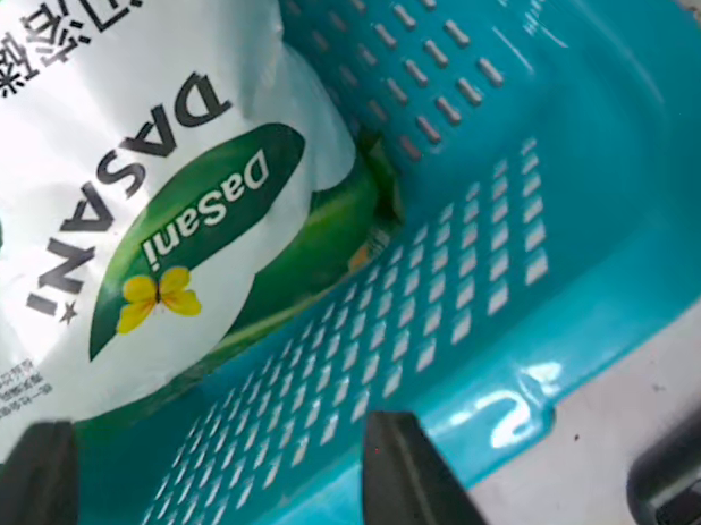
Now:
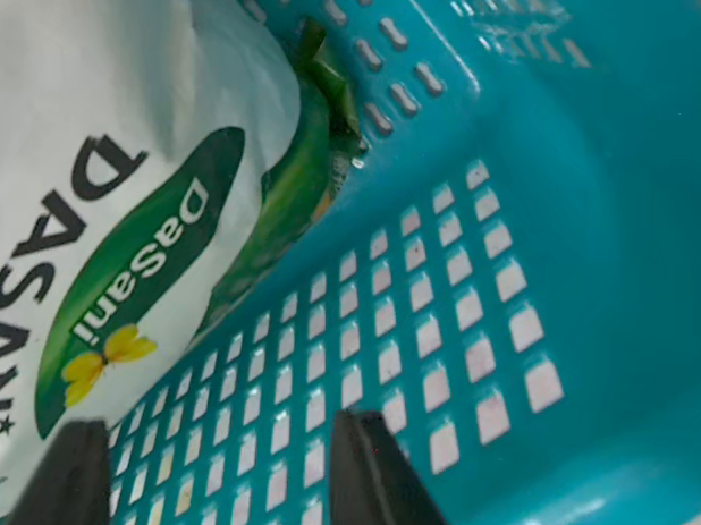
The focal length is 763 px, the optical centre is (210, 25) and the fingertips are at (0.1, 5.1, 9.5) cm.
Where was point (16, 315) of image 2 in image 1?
[109, 196]
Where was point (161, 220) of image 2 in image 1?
[229, 172]
